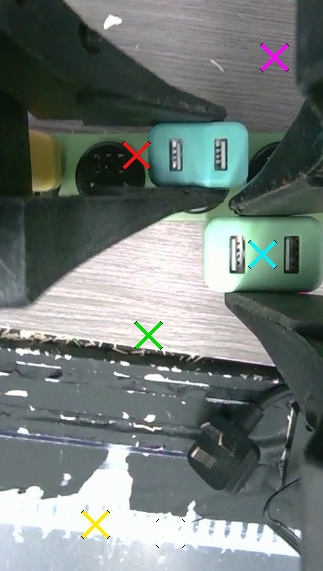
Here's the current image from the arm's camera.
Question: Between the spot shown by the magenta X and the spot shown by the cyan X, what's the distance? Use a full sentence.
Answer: The direct distance between the spot shown by the magenta X and the spot shown by the cyan X works out to 15.0 centimeters.

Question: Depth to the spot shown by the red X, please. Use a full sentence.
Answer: The distance between the lens and the spot shown by the red X is 20.5 centimeters.

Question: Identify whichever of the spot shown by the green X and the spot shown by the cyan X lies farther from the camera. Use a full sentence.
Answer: Of the two, the spot shown by the green X and the spot shown by the cyan X, the farther is the spot shown by the green X.

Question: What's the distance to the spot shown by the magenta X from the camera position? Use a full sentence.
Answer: The distance between the camera and the spot shown by the magenta X comes out to 21.6 centimeters.

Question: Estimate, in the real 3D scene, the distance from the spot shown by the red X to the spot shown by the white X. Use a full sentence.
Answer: The 3D distance between the spot shown by the red X and the spot shown by the white X comes to 25.3 centimeters.

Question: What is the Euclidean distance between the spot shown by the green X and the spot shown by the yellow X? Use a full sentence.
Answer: Measured point to point, the spot shown by the green X and the spot shown by the yellow X are 14.0 centimeters apart.

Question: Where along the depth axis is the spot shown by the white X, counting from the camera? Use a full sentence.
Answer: From the viewpoint of this photo, the spot shown by the white X is 29.3 centimeters away.

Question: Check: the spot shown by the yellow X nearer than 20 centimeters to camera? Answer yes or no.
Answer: No

